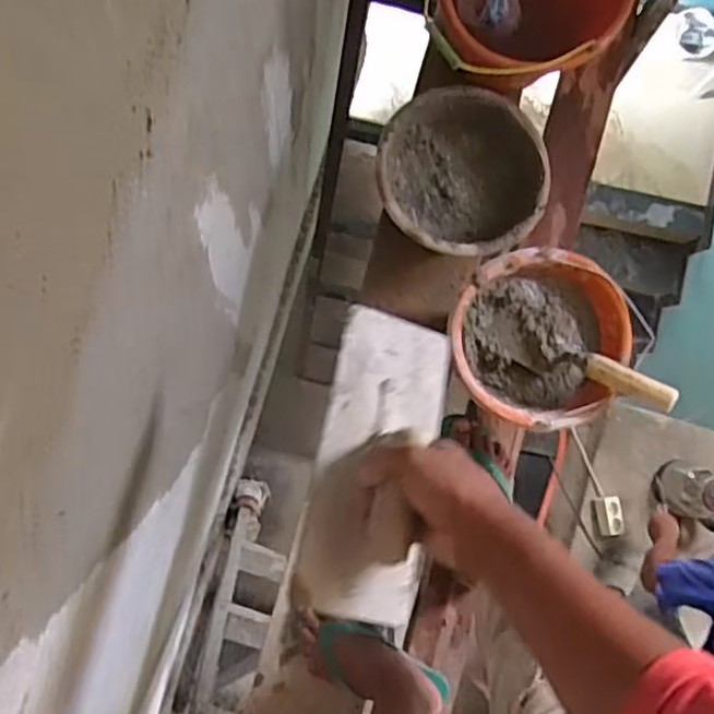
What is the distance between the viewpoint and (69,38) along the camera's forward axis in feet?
1.058

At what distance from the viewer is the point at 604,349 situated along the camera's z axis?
1.085m

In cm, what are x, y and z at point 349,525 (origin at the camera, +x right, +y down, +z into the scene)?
(-0.6, 13.6, 59.8)

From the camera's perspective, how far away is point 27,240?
0.331 m

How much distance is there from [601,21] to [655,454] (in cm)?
150.1

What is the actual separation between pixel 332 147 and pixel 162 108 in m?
1.232

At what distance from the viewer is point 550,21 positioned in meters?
1.101

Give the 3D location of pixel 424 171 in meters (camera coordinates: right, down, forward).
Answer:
(0.104, -0.287, 1.149)

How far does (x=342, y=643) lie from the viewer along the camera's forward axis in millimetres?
1042

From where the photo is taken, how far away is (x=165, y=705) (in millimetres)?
2212

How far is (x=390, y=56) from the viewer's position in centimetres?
254.3

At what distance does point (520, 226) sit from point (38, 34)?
34.67 inches

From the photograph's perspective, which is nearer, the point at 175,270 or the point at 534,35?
the point at 175,270

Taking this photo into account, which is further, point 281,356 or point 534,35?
point 281,356

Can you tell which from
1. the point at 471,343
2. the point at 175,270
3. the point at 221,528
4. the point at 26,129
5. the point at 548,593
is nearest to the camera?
the point at 26,129

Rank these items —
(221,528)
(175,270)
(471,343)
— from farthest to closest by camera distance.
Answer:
1. (221,528)
2. (471,343)
3. (175,270)

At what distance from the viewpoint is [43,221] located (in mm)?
342

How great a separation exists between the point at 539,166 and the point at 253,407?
1.486 m

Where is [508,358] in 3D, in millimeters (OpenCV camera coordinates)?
(222, 2, 1092)

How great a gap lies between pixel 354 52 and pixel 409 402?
0.932 m

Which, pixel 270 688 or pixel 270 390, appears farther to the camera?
pixel 270 390

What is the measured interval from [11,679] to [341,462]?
27.9cm

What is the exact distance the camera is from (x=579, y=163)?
4.003ft
